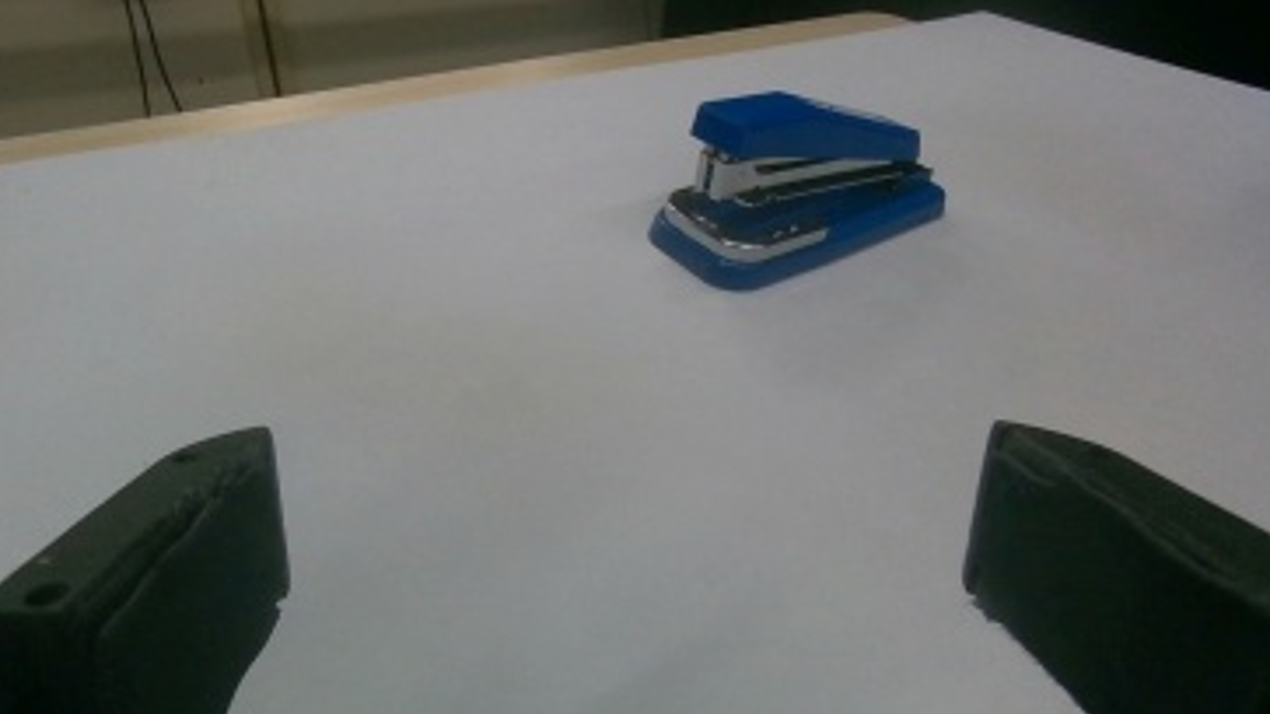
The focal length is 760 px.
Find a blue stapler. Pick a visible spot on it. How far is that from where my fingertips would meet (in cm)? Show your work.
Where the fingertips would meet: at (614, 460), depth ≈ 11.4 cm
Blue stapler: at (813, 187), depth ≈ 29.8 cm
Ahead = object depth - fingertip depth = 29.8 - 11.4 = 18.4 cm
Right of the fingertips ≈ 9.4 cm
Down from the fingertips ≈ -9.5 cm
Distance = √(ahead² + right² + down²) = √(18.4² + 9.4² + (-9.5)²) = 22.7 cm
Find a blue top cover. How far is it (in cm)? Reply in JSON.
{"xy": [774, 124], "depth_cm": 26.8}
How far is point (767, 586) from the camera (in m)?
0.19
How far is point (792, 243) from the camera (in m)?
0.29
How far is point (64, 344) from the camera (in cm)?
24.7
